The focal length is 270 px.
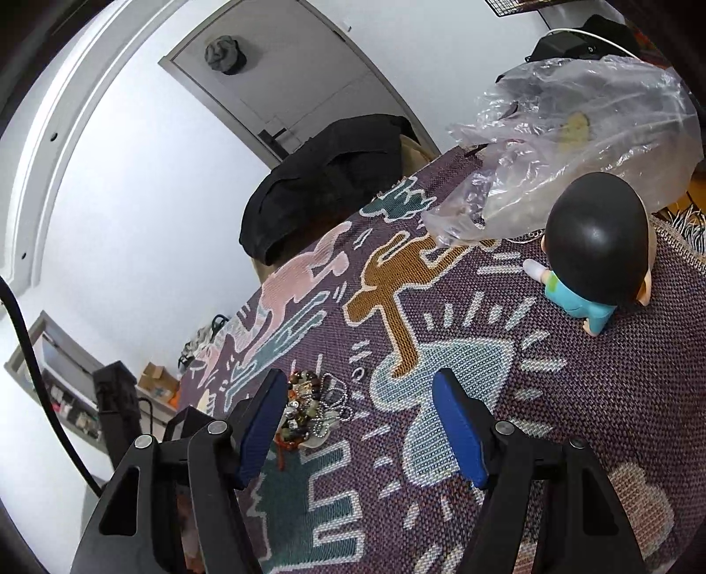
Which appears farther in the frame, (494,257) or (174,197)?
(174,197)

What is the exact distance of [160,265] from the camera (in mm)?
1560

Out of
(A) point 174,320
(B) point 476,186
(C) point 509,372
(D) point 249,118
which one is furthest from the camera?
(A) point 174,320

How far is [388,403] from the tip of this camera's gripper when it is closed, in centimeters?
7.7

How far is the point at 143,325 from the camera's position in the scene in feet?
5.80

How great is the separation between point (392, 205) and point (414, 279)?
0.17 m

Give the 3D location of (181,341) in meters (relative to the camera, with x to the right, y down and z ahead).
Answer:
(-1.480, 0.320, 1.930)

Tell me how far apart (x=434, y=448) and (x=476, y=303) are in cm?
11.1

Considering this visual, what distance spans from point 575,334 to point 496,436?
0.11 meters

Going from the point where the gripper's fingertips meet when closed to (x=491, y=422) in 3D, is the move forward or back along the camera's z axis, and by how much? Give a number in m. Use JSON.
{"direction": "back", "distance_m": 0.051}

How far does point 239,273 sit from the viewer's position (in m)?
1.74

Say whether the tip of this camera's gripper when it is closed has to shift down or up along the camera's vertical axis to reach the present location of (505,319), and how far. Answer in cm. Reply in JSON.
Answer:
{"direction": "up", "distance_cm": 2.5}

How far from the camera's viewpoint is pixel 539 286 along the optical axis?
0.16m

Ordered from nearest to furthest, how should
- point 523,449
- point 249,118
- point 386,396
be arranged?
point 523,449 < point 386,396 < point 249,118

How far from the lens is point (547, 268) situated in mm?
155

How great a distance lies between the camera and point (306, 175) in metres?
0.58

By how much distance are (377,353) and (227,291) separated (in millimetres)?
1830

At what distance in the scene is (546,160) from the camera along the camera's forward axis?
128 mm

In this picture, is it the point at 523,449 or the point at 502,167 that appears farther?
the point at 502,167

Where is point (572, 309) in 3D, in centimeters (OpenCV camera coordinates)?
(12.7, 0.3, 12.4)

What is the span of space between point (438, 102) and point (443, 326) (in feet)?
4.27

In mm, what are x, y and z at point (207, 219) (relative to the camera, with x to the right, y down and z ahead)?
(-959, -538, 1488)

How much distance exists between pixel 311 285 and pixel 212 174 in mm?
1442

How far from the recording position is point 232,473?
2.42 inches

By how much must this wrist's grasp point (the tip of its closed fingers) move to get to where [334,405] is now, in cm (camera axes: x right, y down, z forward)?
(-2.1, 5.2, 9.5)

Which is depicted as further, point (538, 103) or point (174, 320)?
point (174, 320)

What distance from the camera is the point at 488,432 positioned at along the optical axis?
2.87 inches
